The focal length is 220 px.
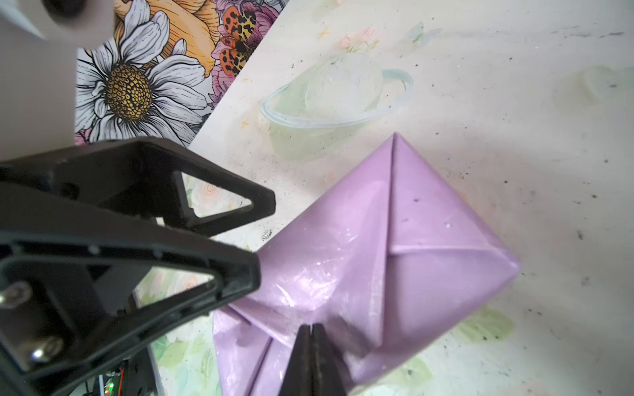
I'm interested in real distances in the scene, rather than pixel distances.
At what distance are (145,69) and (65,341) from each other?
58.5cm

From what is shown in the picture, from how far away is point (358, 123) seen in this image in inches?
11.88

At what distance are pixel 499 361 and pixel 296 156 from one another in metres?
0.298

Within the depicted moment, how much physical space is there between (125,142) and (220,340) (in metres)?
0.110

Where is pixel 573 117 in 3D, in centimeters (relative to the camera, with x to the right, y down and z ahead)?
(22.3, -7.4, 18.9)

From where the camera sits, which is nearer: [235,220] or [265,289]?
[265,289]

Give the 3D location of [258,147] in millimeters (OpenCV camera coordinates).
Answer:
(-93, -104, 395)

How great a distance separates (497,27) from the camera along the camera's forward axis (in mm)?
253

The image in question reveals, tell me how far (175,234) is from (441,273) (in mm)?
94

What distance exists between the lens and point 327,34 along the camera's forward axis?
0.415m

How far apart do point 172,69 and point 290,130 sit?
1.182 ft

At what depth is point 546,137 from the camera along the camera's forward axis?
19.3 cm

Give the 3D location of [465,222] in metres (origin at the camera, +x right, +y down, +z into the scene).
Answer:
(0.057, 0.005, 0.082)

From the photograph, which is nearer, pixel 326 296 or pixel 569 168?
pixel 326 296

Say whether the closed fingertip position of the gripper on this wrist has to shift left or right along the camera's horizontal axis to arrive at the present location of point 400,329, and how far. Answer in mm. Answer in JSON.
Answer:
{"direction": "right", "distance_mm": 35}

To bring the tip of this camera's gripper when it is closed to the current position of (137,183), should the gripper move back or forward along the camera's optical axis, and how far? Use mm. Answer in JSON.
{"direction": "forward", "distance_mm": 33}

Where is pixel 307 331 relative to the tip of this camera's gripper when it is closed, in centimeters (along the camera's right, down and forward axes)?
(0.0, -0.6, -0.8)

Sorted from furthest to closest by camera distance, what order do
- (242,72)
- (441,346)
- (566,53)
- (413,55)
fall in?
1. (242,72)
2. (413,55)
3. (566,53)
4. (441,346)

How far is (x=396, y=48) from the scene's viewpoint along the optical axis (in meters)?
0.317

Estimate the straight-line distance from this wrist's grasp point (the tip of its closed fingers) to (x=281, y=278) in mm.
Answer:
29

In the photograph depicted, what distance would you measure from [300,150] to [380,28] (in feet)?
0.731

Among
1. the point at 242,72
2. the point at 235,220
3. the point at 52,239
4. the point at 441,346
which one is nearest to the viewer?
the point at 52,239

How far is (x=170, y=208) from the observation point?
0.455 feet

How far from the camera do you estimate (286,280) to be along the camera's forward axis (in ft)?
0.364

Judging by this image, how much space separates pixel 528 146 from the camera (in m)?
0.198

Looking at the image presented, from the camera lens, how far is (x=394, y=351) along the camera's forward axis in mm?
82
